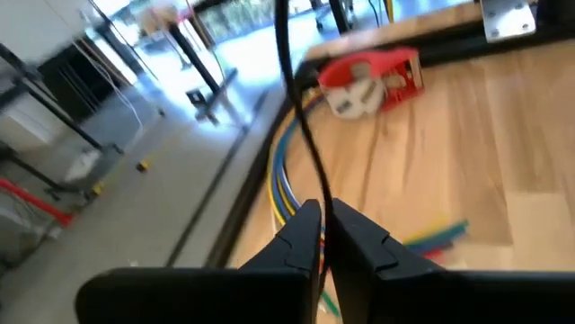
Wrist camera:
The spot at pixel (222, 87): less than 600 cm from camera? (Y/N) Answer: Y
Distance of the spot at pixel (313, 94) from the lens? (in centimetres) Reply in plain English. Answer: 47 cm from the camera.
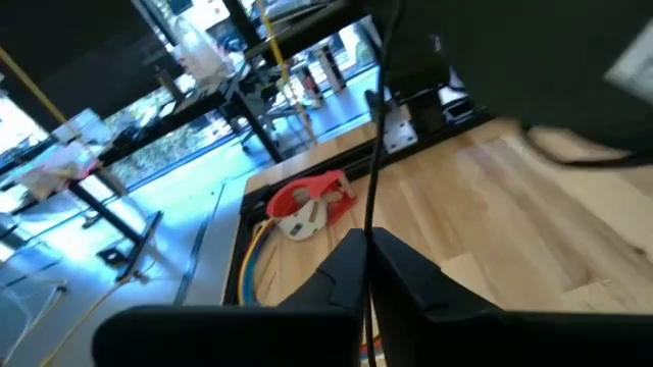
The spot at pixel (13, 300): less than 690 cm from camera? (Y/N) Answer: Y
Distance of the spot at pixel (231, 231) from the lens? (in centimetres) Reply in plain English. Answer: 226 cm from the camera.
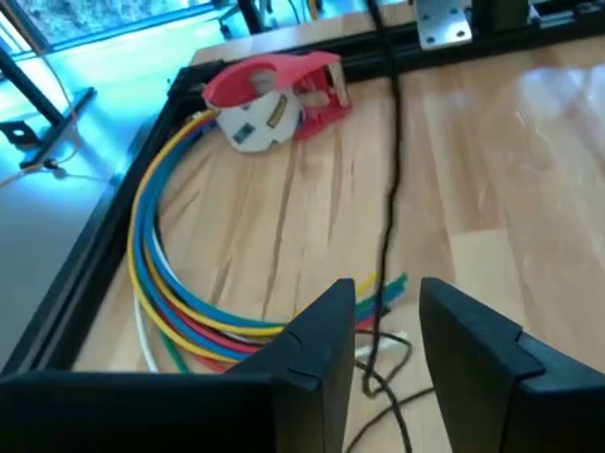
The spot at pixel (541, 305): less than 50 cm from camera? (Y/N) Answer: Y
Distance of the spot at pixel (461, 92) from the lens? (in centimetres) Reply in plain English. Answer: 38 cm from the camera.
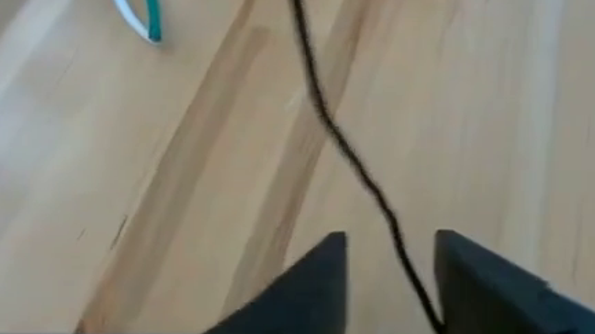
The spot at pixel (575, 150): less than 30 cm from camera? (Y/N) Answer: Y
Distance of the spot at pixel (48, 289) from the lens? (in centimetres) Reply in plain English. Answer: 15 cm from the camera.
